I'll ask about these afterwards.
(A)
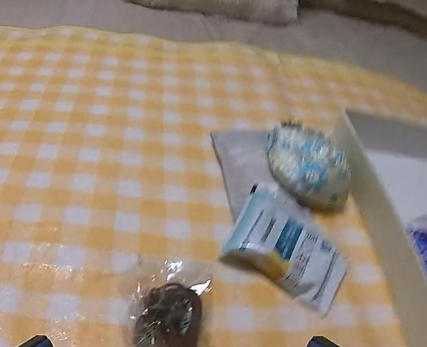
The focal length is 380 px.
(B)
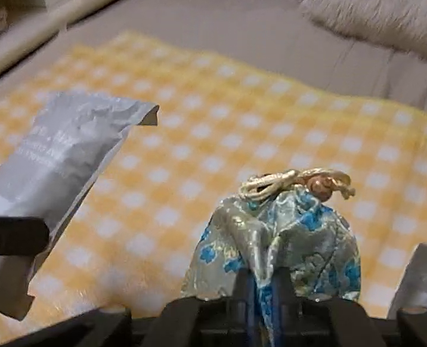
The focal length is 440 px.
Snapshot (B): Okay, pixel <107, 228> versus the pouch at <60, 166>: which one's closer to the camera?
the pouch at <60, 166>
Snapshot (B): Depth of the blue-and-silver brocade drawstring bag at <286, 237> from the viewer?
13cm
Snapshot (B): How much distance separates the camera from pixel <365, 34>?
61cm
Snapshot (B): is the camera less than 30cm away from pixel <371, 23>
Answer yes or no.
no
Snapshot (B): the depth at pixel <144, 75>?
58cm
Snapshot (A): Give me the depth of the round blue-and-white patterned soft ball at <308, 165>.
33cm
